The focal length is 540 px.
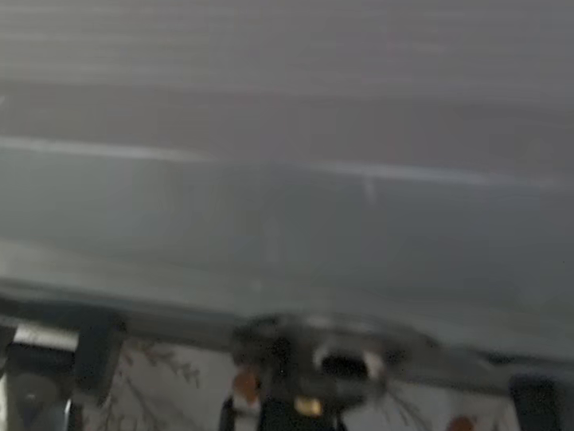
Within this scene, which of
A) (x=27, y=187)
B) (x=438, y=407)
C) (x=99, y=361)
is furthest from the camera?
(x=438, y=407)

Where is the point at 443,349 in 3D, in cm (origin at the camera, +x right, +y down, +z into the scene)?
(2.5, 2.2, 11.0)

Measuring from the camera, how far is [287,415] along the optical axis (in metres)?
0.134

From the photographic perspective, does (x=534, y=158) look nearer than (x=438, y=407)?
Yes

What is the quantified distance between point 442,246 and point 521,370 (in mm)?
56

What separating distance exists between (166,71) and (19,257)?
0.122 ft

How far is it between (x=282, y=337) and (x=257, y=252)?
0.034m

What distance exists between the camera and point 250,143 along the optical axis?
0.242 ft

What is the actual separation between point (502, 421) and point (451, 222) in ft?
0.353

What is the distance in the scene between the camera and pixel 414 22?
0.083m

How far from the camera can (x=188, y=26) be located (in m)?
0.079

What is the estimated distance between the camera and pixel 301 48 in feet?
0.261

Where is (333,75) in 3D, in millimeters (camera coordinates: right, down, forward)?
(5, -18, 79)

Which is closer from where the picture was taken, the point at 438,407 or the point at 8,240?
the point at 8,240

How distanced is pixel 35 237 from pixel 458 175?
0.057 meters

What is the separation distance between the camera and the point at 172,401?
0.155m

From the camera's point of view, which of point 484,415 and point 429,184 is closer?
point 429,184

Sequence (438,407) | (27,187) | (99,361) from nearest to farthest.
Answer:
(27,187) → (99,361) → (438,407)

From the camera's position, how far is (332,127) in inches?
2.99

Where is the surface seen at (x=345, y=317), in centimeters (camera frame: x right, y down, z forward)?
(0.8, 1.5, 9.4)

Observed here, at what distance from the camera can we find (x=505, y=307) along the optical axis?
0.271 feet

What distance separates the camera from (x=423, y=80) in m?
0.080
